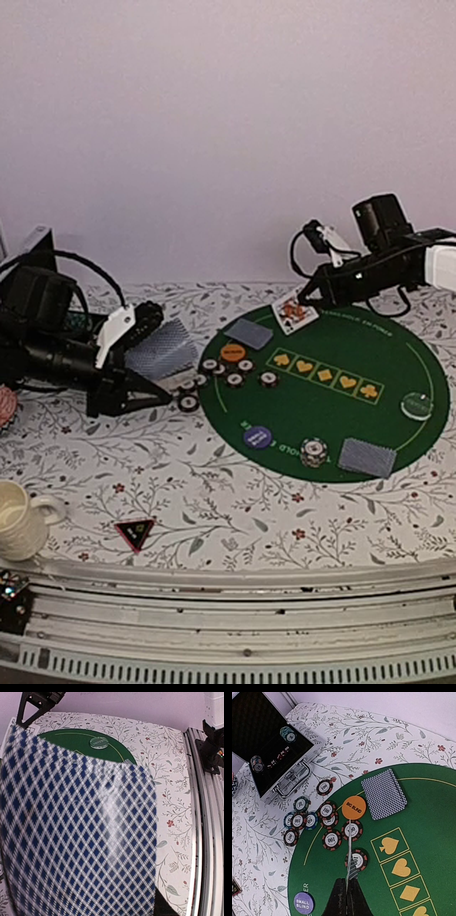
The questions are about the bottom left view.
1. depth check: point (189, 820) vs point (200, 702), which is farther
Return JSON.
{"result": "point (200, 702)"}
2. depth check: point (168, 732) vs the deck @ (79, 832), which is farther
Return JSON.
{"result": "point (168, 732)"}
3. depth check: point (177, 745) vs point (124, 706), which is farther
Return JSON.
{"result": "point (124, 706)"}
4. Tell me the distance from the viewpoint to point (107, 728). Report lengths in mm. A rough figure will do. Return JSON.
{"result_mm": 563}
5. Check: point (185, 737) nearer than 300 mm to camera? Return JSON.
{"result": false}
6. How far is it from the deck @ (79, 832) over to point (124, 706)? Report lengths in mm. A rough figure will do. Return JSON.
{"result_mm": 749}
